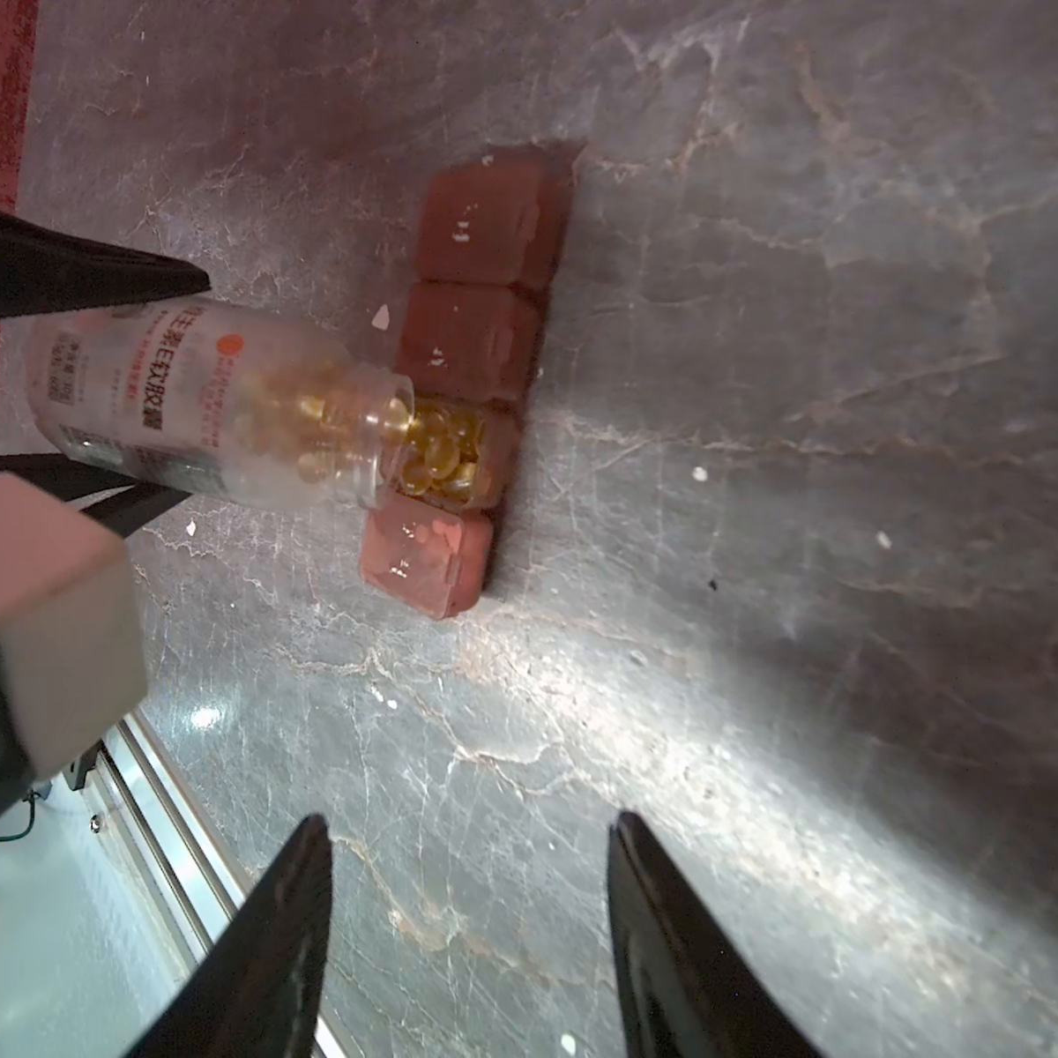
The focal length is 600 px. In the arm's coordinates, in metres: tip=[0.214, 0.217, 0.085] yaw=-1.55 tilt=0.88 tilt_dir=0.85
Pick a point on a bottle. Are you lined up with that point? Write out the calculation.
Bottle: at (214, 398)
Going straight down, the gripper lands at: (648, 746)
Offset right in the image: about -0.071 m
Offset up in the image: about 0.081 m
Image right, in the arm's axes = (cos(yaw), sin(yaw)) = (cos(-1.55), sin(-1.55)) = (0.021, -1.000)
Image up, in the arm's axes = (-sin(yaw), cos(yaw)) = (1.000, 0.021)
Move = offset right * image right + offset up * image up = -0.071 * (0.021, -1.000) + 0.081 * (1.000, 0.021) = (0.080, 0.073) m
Target = tip + move = (0.214, 0.217) + (0.080, 0.073) = (0.294, 0.290) m
Distance to move = sqrt(0.080^2 + 0.073^2) = 0.108 m
Lined up (within 0.02 m)? 0.108 >= 0.02, so no
